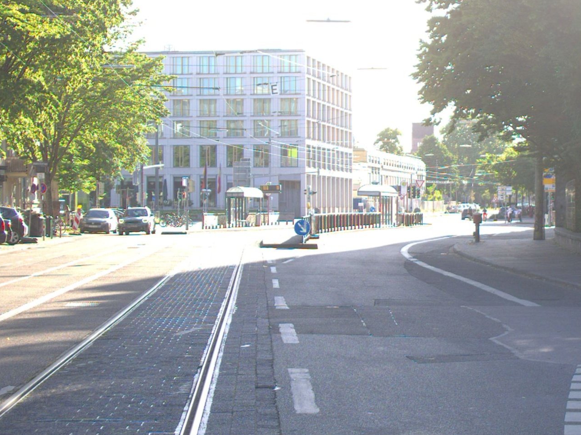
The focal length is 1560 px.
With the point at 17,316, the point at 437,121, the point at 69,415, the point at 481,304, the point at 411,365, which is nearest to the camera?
the point at 69,415

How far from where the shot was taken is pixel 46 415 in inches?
437

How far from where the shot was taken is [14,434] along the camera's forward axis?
403 inches

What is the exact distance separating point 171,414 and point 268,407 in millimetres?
818

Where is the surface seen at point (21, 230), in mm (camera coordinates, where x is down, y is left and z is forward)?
(438, 9339, 54489)

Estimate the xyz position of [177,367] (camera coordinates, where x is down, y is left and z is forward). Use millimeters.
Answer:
(1381, 1050, 14535)

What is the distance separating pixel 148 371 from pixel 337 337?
4.30 metres

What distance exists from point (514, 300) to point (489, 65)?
960 inches

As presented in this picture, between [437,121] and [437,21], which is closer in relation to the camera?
[437,21]

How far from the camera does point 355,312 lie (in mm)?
21971

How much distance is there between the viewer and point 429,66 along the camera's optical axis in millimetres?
52221

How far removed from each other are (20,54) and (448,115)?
53.5ft

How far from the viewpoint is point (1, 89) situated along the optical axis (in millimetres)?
58304

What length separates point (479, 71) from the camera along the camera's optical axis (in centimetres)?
5096

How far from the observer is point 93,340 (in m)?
17.2

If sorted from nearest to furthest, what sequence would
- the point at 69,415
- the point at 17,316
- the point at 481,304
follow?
the point at 69,415 → the point at 17,316 → the point at 481,304

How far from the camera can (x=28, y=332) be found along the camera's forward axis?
18323 millimetres

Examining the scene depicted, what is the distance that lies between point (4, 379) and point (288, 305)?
1045cm

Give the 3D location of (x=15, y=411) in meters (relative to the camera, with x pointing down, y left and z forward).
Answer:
(1.40, 1.99, 11.36)

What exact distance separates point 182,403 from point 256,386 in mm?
1291

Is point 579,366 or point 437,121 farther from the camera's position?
point 437,121

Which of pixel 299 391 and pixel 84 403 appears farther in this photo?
pixel 299 391

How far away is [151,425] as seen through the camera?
1068 centimetres
